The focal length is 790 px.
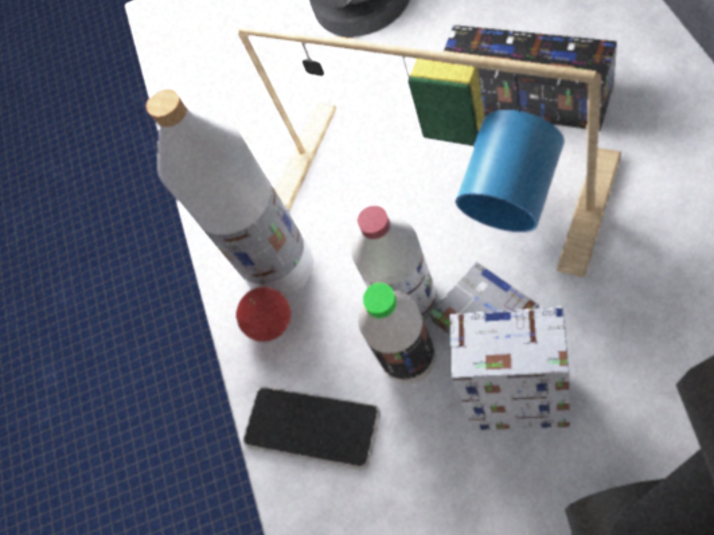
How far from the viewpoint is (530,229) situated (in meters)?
0.786

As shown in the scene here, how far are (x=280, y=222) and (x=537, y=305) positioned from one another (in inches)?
11.06

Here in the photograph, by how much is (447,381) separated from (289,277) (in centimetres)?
21.3

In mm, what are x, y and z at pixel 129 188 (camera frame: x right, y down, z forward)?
(-662, -229, 2294)

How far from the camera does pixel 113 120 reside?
243.7 cm

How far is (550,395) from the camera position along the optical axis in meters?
0.695

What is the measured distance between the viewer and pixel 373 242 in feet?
2.444

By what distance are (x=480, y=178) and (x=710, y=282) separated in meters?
0.271

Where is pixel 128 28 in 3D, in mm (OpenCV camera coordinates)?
(-758, -791, 2614)

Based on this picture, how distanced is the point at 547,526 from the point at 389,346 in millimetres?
226

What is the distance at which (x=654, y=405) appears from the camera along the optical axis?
770 mm

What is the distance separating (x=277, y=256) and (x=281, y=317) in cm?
6.9

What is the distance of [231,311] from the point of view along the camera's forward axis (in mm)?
933

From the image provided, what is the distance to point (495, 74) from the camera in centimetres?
90.4

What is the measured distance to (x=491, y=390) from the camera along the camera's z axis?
687mm

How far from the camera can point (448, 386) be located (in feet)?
2.716

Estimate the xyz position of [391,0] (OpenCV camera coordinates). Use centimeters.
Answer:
(4.6, -35.5, 105.2)
